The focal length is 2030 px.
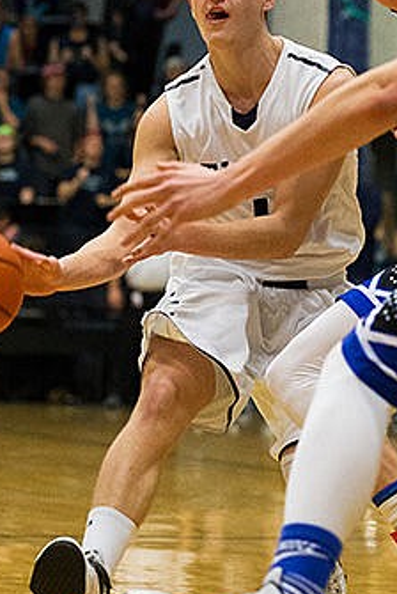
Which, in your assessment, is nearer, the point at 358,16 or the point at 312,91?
the point at 312,91

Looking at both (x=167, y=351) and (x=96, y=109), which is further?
(x=96, y=109)

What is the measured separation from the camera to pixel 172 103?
496 centimetres

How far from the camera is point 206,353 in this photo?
15.4 feet

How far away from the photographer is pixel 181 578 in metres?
5.49

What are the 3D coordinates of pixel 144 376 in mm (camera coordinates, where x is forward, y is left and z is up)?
(4771, 126, -186)

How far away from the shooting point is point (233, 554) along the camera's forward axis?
613 centimetres

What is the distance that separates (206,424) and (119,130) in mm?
11891

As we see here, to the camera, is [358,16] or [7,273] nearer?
[7,273]

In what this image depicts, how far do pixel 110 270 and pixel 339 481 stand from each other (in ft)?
4.64

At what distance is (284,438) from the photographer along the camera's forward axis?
191 inches

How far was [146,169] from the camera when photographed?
471cm

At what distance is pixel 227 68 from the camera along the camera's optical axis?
4.91 metres

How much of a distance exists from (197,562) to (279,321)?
1.17 meters

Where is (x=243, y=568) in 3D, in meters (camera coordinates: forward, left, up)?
(5.78, -0.13, -0.76)

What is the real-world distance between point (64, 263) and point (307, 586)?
149 centimetres

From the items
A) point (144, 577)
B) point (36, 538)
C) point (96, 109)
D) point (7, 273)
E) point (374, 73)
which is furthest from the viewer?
point (96, 109)

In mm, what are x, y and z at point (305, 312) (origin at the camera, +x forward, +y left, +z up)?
(4981, -263, -39)

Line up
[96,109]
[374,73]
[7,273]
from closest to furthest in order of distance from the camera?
[374,73]
[7,273]
[96,109]

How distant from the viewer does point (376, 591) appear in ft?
18.1

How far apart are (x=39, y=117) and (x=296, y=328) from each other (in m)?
11.8

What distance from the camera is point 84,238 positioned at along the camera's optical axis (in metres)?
15.2

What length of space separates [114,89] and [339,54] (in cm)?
294
